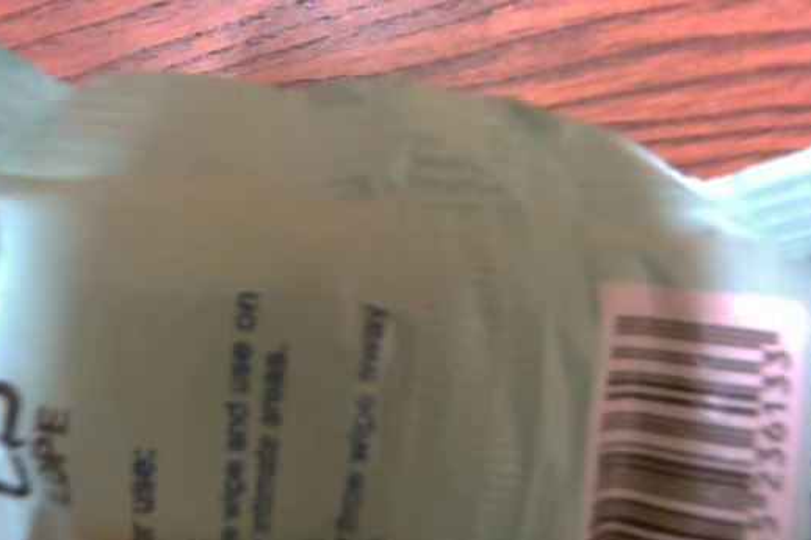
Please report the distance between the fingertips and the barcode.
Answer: approx. 0.063 m
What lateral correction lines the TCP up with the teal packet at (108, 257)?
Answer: 0.031 m to the left
